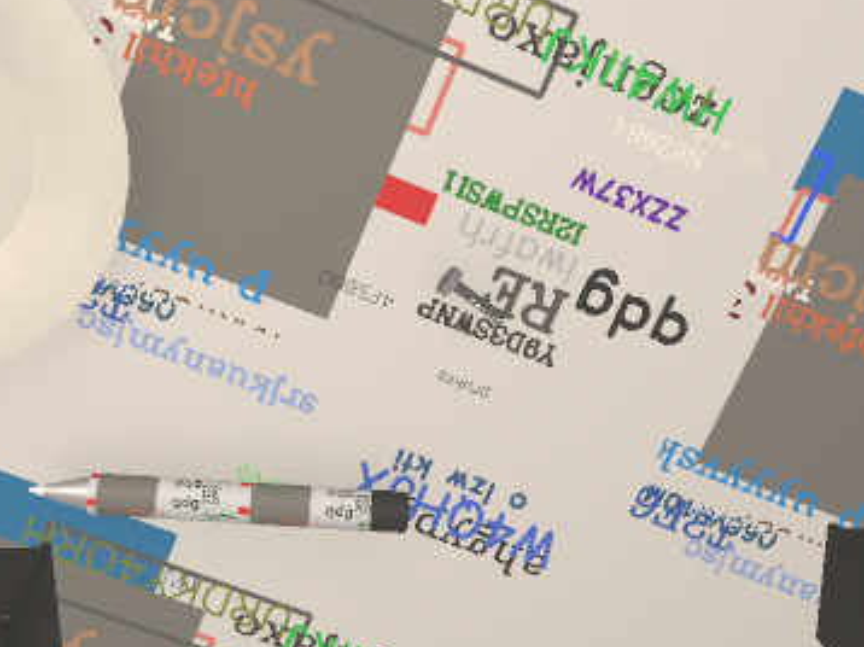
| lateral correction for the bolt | 1.4in to the right |
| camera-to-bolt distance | 15.1in |
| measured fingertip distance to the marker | 10.8in |
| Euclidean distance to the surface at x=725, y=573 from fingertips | 13.2in |
